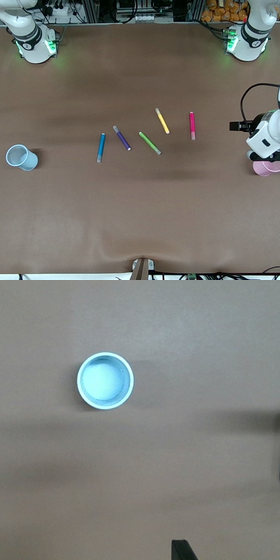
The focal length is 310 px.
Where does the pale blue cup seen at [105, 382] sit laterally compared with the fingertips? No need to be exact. Right 22 mm.
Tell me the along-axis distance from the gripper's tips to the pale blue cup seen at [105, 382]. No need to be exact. 428 mm.
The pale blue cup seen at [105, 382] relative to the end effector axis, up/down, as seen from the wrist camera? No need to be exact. Up 109 mm.
